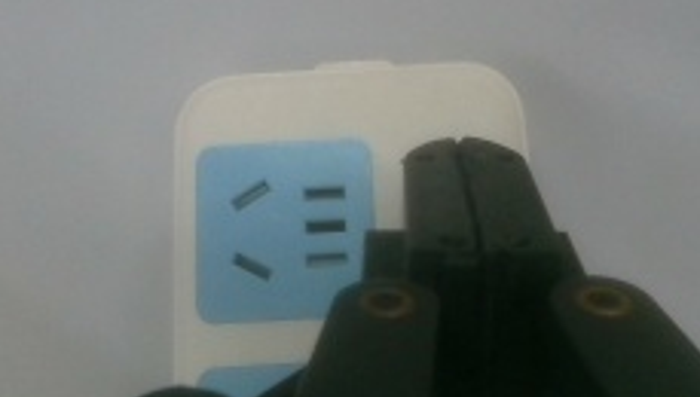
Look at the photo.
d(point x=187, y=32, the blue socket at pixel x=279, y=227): 7 centimeters
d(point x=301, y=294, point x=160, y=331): 5 centimeters
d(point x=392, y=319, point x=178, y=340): 7 centimeters
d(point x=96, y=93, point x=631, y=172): 13 centimeters
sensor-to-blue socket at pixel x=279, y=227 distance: 13 centimeters
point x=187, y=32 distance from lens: 17 centimeters
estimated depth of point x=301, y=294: 13 centimeters
